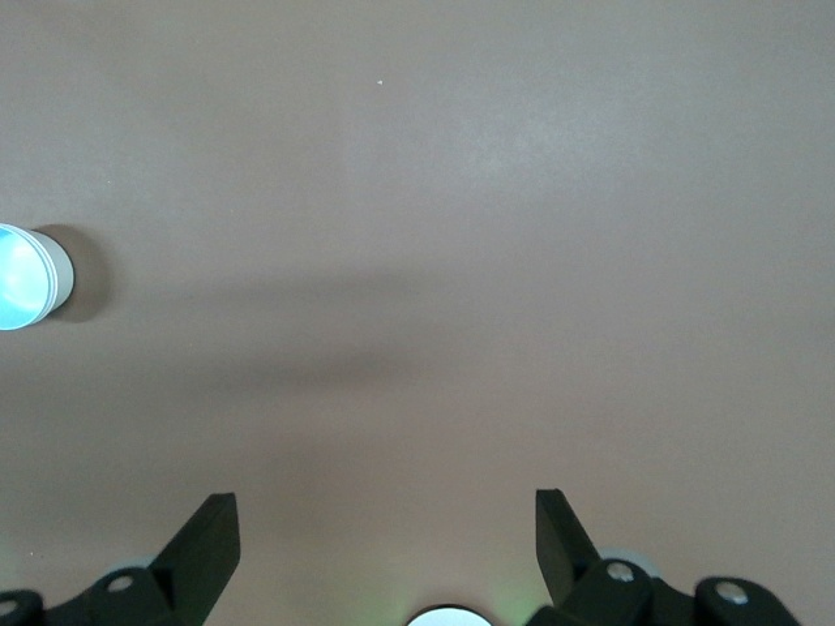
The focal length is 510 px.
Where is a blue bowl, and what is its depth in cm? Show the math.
Location: (20, 277)
Opposite edges: (37, 232), (37, 322)
Span in the image = 322 - 232 = 90 px
True span ~ 10.2 cm
Depth = focal length * true span / span in the image = 510 * 10.2 / 90 = 57.8 cm
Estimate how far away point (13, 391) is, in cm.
65.2
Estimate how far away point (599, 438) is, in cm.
63.2
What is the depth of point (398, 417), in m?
0.636
